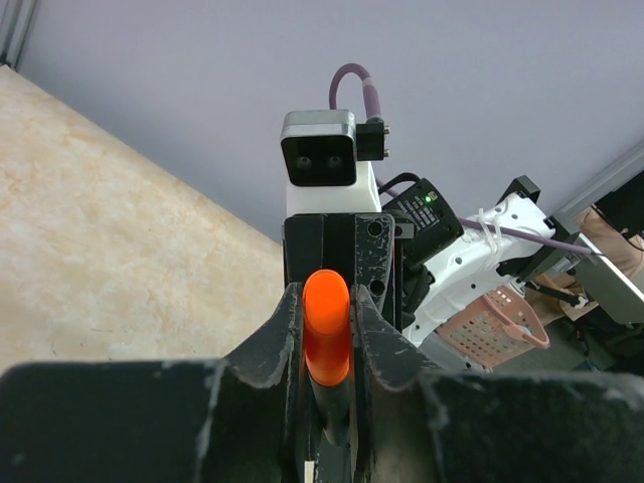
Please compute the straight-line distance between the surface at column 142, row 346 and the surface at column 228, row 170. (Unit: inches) 16.8 in
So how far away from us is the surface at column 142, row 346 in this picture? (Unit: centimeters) 49.4 cm
